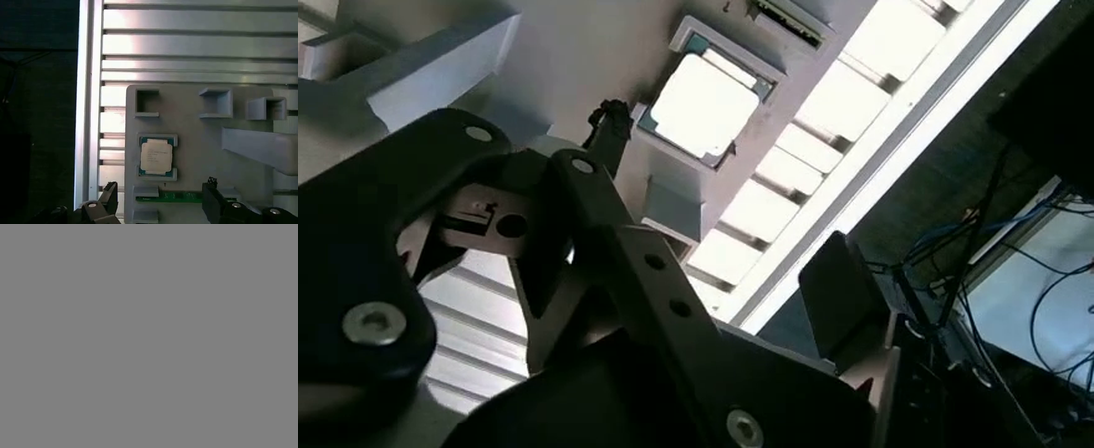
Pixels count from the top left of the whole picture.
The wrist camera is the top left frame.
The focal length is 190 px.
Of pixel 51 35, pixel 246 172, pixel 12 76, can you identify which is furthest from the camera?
pixel 51 35

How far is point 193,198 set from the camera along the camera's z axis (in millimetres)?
247

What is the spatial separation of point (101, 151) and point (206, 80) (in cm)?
19.2

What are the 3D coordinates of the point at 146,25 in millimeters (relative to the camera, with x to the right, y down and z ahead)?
(-3, -136, 281)

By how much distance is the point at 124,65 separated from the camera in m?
0.282

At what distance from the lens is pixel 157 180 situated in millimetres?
268

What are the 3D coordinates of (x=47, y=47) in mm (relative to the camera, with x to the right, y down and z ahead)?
(-618, -414, 1127)

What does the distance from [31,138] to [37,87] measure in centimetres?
31.8

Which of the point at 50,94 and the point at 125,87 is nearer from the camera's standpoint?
the point at 125,87

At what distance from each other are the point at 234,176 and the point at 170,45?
21.7 cm

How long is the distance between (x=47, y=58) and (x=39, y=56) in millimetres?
76

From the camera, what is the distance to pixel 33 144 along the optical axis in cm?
111.4

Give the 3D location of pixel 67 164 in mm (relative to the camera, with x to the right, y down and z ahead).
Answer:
(-486, 296, 1100)

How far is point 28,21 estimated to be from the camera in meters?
1.137

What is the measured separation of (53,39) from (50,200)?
982 millimetres

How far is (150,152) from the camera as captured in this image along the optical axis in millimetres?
254

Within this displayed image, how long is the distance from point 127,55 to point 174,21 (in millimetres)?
90

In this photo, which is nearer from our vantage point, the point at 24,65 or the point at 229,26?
the point at 229,26

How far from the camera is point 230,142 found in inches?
9.63

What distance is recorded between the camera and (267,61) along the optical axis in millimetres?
279

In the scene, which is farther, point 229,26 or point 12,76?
point 12,76

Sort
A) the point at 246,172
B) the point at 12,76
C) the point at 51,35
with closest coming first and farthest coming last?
the point at 246,172, the point at 12,76, the point at 51,35

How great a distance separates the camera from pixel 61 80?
1119 mm
